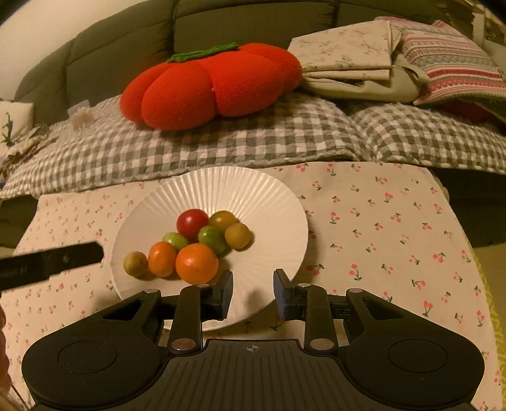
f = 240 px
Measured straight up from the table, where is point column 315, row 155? 2.4 cm
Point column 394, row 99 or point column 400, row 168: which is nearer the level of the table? Point column 400, row 168
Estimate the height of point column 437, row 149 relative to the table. 2.7 cm
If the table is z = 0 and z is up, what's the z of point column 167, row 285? 1.6 cm
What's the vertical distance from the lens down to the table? 21.2 cm
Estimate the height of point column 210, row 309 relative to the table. 12.2 cm
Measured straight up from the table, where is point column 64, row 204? 0.0 cm
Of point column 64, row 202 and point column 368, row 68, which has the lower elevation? Point column 64, row 202
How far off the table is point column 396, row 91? 8.2 cm
